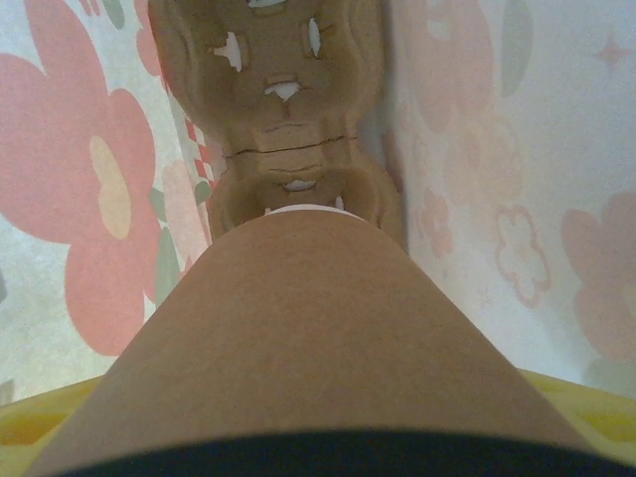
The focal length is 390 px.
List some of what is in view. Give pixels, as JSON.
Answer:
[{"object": "black-lidded brown paper cup", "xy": [308, 328]}]

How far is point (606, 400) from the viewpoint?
0.071 m

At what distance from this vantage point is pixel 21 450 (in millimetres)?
59

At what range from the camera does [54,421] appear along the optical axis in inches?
2.65

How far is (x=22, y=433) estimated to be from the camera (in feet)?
0.222

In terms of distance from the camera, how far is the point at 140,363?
2.39 inches

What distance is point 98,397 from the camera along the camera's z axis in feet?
0.194
